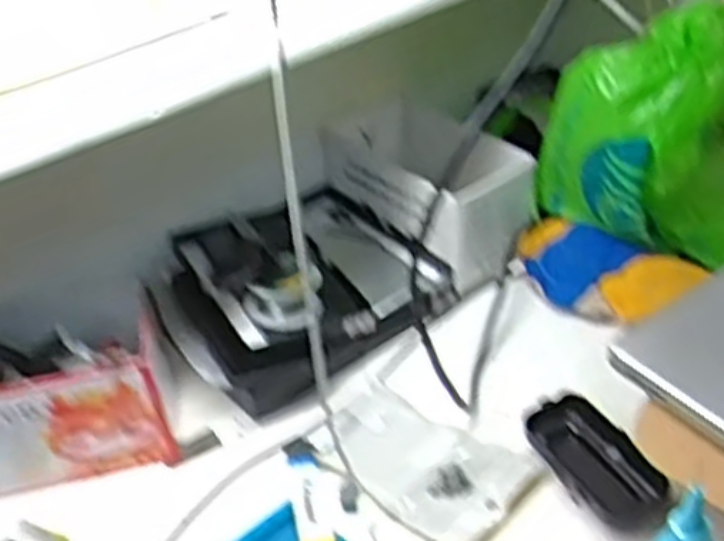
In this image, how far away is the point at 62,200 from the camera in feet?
2.513

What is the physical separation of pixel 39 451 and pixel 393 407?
24.3 centimetres

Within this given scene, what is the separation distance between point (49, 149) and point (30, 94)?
1.68 inches

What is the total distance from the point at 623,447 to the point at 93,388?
35.2 centimetres

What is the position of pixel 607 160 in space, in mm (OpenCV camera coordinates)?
(190, -85, 721)

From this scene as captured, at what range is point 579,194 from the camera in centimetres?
78.4

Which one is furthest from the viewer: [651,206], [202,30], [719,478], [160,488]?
[651,206]

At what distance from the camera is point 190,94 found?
0.549 meters

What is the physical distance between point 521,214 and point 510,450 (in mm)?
239

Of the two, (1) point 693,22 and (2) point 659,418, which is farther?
(1) point 693,22

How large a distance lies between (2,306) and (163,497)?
0.201 m

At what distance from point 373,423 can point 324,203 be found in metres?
0.272

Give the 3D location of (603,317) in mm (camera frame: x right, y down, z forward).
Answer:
(194, 38, 744)

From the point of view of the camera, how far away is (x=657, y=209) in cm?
74.4

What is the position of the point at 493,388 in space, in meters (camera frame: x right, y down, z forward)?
(0.097, 0.088, 0.690)

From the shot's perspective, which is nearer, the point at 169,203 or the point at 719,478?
the point at 719,478

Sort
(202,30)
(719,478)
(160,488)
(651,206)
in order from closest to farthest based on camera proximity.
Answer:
(719,478)
(202,30)
(160,488)
(651,206)

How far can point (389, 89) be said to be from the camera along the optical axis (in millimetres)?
892

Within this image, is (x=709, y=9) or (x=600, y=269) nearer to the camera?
(x=709, y=9)

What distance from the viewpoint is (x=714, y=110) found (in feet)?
2.313

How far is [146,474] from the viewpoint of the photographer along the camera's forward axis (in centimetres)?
67.7

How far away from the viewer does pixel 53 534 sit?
0.641 meters

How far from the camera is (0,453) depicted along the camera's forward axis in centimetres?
64.9
